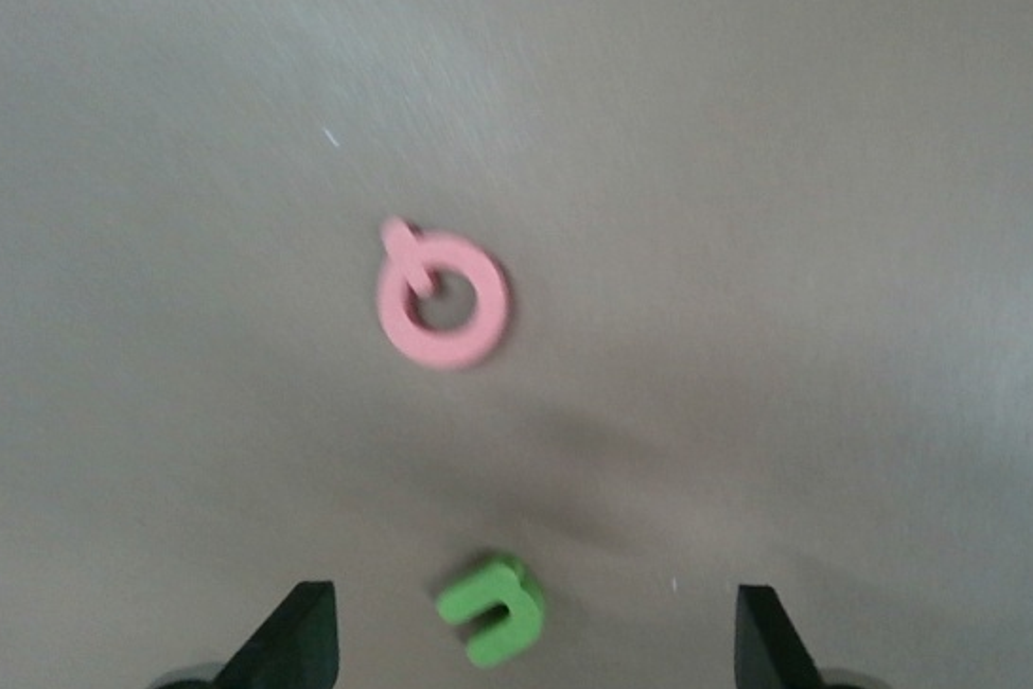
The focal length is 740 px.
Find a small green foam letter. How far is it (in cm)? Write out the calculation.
Location: (502, 582)
Endpoints: (472, 573), (523, 650)
Apparent size = √((523 - 472)² + (650 - 573)²) = 92 px
Real size ≈ 2.5 cm
Distance from the camera = focal length · real size / apparent size = 740 · 2.5 / 92 = 20.1 cm
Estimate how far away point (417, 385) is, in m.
0.194
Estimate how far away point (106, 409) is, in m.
0.202
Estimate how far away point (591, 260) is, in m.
0.186
